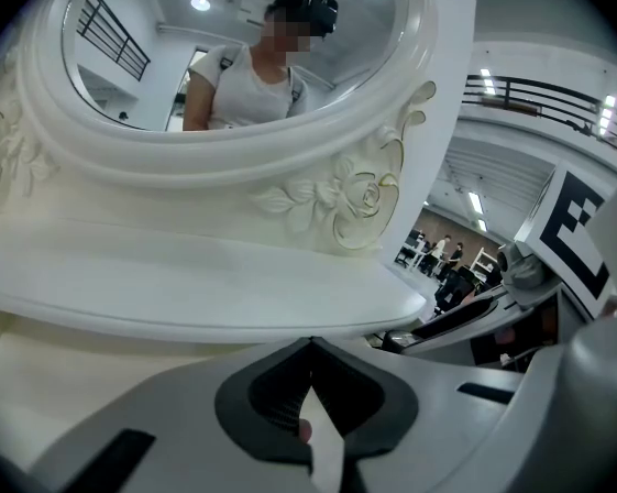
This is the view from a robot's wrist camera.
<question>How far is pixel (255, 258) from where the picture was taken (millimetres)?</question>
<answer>170 mm</answer>
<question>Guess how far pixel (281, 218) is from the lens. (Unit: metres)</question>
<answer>0.192 m</answer>
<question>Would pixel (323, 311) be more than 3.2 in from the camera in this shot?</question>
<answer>yes</answer>
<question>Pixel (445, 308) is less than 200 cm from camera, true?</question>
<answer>no</answer>
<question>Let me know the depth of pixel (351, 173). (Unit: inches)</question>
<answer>7.7 in</answer>
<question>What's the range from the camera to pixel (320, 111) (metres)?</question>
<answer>0.142 m</answer>
